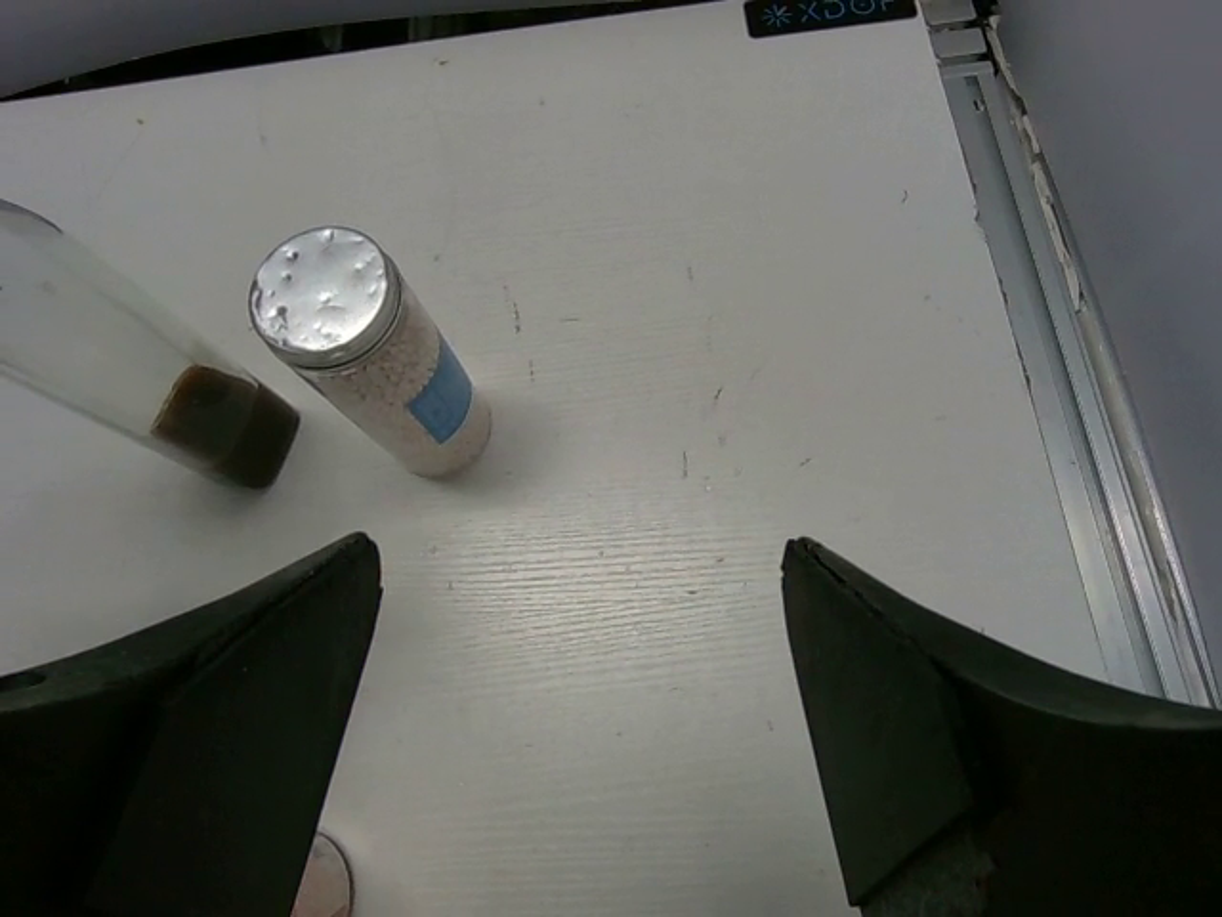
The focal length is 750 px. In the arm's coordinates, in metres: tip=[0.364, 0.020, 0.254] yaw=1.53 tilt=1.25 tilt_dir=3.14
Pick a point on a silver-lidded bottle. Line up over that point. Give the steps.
Silver-lidded bottle: pixel (337, 314)
Spot straight below the gripper: (653, 670)
Gap right in the image ≈ -0.109 m
Gap up in the image ≈ 0.117 m
Image right, in the arm's axes = (cos(yaw), sin(yaw)) = (cos(1.53), sin(1.53)) = (0.041, 0.999)
Image up, in the arm's axes = (-sin(yaw), cos(yaw)) = (-0.999, 0.041)
Move = gap right × image right + gap up × image up = -0.109 × (0.041, 0.999) + 0.117 × (-0.999, 0.041) = (-0.121, -0.104) m
New position = tip + move = (0.364, 0.020) + (-0.121, -0.104) = (0.243, -0.084) m
Distance to move = √((-0.121)² + (-0.104)²) = 0.160 m
Already lined up (within 0.02 m)? 0.160 ≥ 0.02, so no
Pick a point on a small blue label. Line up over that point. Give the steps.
Small blue label: pixel (443, 402)
Spot straight below the gripper: (653, 670)
Gap right in the image ≈ -0.093 m
Gap up in the image ≈ 0.116 m
Image right, in the arm's axes = (cos(yaw), sin(yaw)) = (cos(1.53), sin(1.53)) = (0.041, 0.999)
Image up, in the arm's axes = (-sin(yaw), cos(yaw)) = (-0.999, 0.041)
Move = gap right × image right + gap up × image up = -0.093 × (0.041, 0.999) + 0.116 × (-0.999, 0.041) = (-0.120, -0.088) m
New position = tip + move = (0.364, 0.020) + (-0.120, -0.088) = (0.244, -0.068) m
Distance to move = √((-0.120)² + (-0.088)²) = 0.149 m
Already lined up (within 0.02 m)? 0.149 ≥ 0.02, so no
